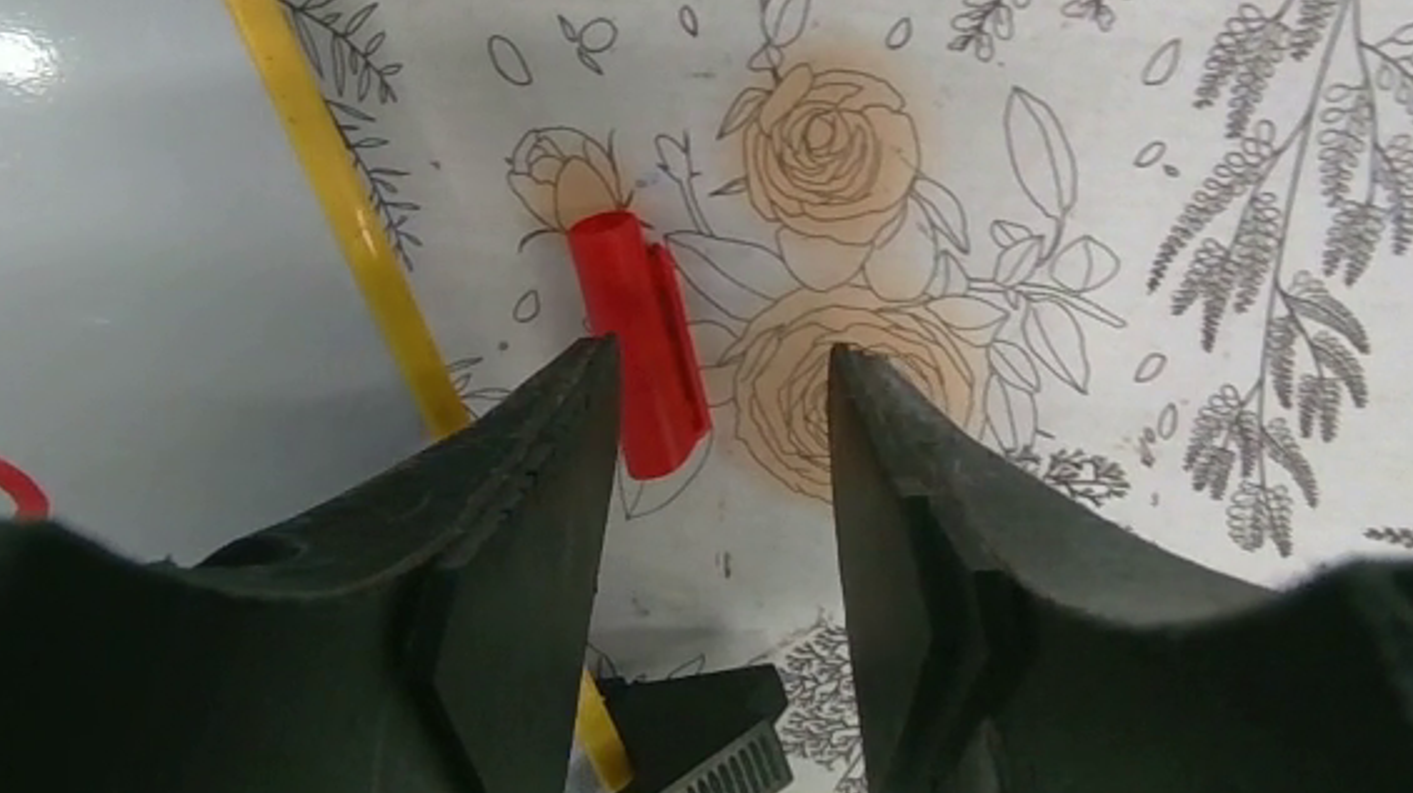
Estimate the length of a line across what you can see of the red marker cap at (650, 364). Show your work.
Physical span ≈ 4.2 cm
Opposite edges: (611, 214), (677, 466)
Span in the image = √((677 − 611)² + (466 − 214)²) = 260 px
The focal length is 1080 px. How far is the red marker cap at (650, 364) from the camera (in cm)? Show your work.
Distance = focal length × physical span ÷ span in the image = 1080 × 4.2 ÷ 260 = 17.4 cm
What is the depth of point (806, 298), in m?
0.168
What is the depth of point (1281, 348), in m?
0.164
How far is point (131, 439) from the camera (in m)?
0.124
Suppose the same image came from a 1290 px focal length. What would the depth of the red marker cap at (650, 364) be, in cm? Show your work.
Distance = focal length × physical span ÷ span in the image = 1290 × 4.2 ÷ 260 = 20.8 cm
